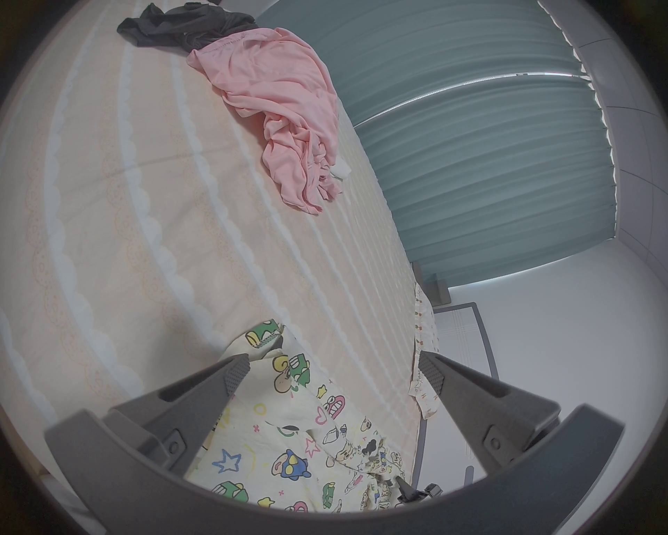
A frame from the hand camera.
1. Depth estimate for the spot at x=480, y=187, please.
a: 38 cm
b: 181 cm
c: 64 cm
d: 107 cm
d
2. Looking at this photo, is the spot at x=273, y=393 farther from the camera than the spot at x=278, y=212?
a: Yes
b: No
b
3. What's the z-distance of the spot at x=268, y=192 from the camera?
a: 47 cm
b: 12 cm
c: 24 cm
c
